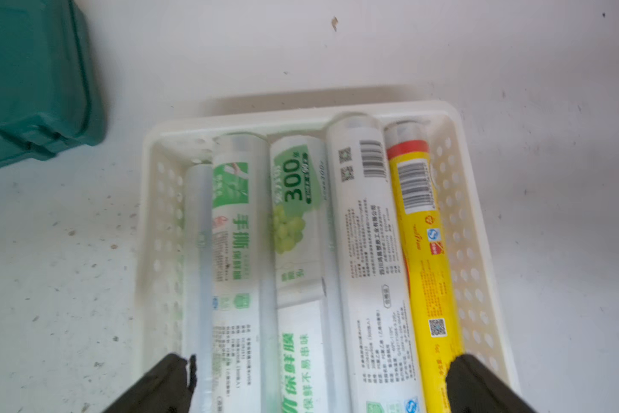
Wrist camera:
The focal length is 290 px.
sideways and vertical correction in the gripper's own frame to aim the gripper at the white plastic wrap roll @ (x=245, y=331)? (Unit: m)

left: 0.051, down: 0.070

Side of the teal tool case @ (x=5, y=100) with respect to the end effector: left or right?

left

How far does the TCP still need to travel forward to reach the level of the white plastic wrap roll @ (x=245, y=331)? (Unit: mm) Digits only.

76

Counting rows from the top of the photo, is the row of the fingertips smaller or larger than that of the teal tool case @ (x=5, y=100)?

larger

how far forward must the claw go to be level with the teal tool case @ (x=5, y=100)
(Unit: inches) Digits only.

8.0

